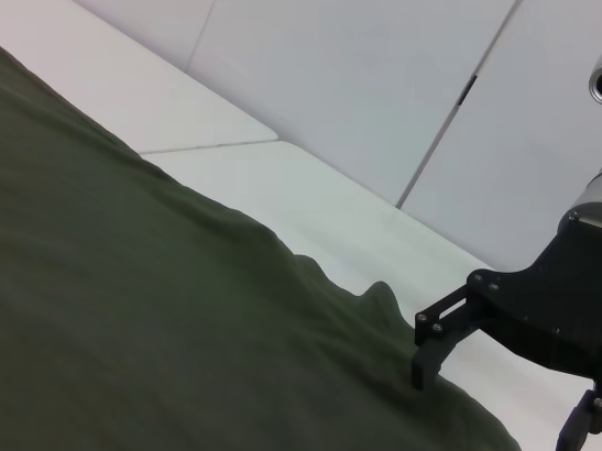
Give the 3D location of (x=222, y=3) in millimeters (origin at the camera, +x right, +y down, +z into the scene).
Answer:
(-110, -314, 951)

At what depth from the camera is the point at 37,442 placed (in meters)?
0.302

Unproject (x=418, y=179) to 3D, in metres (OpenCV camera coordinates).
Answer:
(0.157, -0.061, 0.892)

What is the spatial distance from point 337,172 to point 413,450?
545 mm

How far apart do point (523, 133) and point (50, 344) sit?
0.639m

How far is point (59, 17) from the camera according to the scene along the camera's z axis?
0.927 m

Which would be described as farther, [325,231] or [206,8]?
[206,8]

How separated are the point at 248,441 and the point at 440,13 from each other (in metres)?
0.637

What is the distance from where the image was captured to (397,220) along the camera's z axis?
860 millimetres

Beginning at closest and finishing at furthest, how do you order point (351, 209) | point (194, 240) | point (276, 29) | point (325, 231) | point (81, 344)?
point (81, 344) < point (194, 240) < point (325, 231) < point (351, 209) < point (276, 29)

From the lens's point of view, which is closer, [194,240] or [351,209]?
[194,240]

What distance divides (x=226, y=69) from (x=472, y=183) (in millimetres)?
388

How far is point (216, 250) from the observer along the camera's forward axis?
53.7 centimetres

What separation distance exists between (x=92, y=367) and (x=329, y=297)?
0.227 m

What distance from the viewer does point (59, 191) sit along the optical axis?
19.66 inches

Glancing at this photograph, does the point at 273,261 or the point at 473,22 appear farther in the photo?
the point at 473,22

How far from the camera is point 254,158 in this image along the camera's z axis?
79.8 centimetres

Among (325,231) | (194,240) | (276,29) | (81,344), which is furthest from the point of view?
(276,29)

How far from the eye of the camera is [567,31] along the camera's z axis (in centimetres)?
77.3

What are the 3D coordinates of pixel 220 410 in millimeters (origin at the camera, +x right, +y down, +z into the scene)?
(-45, 103, 377)

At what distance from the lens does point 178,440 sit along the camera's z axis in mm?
343

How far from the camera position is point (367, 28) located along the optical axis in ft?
2.878

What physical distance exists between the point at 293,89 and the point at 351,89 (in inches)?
3.40
